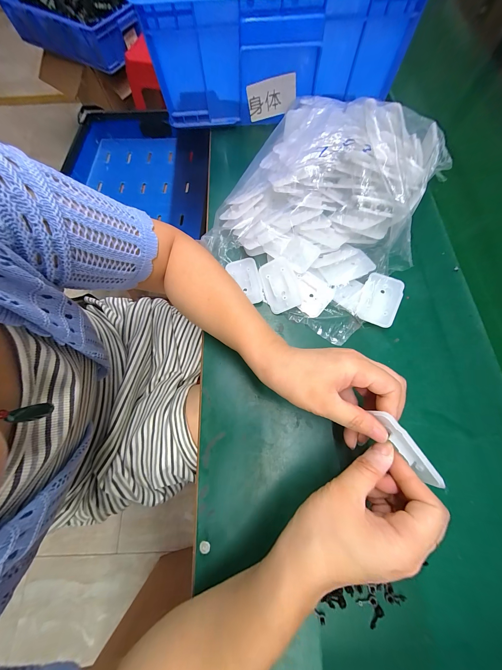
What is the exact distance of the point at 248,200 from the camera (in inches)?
13.04

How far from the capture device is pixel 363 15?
31.6 cm

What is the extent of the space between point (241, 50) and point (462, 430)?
0.573 meters

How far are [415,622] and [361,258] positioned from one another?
1.199 feet

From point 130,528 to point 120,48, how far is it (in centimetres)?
205.9

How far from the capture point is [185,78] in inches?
14.38

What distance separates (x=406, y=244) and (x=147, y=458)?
44.2 cm

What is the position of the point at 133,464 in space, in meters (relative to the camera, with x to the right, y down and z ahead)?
(-0.165, 0.181, 0.322)

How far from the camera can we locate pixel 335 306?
29.7 cm

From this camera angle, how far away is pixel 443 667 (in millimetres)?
189

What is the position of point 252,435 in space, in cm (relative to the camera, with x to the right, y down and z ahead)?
(0.2, 11.0, 25.1)

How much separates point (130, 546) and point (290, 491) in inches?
38.56

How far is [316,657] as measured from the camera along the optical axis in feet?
0.638

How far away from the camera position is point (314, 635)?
0.200 metres

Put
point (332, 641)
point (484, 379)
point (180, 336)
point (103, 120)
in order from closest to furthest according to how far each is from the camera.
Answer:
point (332, 641)
point (484, 379)
point (180, 336)
point (103, 120)

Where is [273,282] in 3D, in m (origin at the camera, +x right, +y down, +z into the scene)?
(0.029, -0.069, 0.301)

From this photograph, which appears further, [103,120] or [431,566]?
[103,120]

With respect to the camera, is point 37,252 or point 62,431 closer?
point 37,252

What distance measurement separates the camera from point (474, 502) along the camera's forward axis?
22.6 centimetres

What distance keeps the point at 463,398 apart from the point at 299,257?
0.251 metres

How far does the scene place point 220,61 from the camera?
344 mm

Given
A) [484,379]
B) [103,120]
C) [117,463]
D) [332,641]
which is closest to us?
[332,641]
